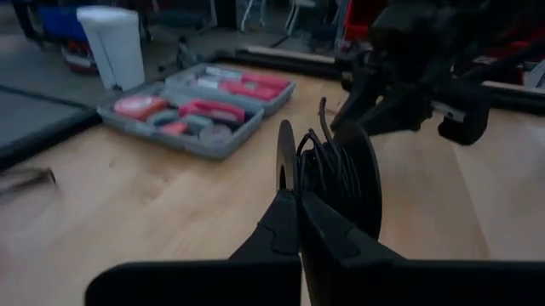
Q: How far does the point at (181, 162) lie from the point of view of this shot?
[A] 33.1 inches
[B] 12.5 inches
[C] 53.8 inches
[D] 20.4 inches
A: [B] 12.5 inches
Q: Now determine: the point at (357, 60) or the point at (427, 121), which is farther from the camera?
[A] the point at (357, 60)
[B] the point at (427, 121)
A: [B] the point at (427, 121)
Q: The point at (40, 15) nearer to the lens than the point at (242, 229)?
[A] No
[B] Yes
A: [A] No
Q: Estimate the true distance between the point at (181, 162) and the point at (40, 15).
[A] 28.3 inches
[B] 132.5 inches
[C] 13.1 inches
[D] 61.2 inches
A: [B] 132.5 inches
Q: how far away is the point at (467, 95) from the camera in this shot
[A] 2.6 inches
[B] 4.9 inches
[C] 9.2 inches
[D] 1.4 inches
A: [C] 9.2 inches
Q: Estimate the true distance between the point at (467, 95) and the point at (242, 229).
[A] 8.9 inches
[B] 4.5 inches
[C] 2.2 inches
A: [A] 8.9 inches
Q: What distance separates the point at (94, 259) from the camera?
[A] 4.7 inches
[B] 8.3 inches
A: [B] 8.3 inches
